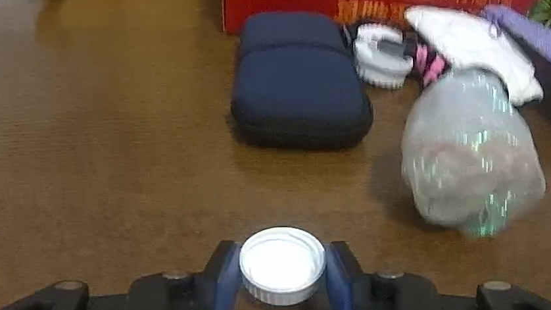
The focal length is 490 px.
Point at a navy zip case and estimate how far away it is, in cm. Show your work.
Position in the image: (297, 94)
Edge pixels: (234, 78), (364, 84)
Size in the image = √((364 - 234)² + (84 - 78)²) = 130 px
Physical size ≈ 7.2 cm
Distance from the camera = focal length × physical size / size in the image = 490 × 7.2 / 130 = 27.1 cm
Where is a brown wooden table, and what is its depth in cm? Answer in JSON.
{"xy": [23, 141], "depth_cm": 24.7}
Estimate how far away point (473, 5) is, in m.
0.376
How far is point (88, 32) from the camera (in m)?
0.385
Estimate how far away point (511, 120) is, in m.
0.188
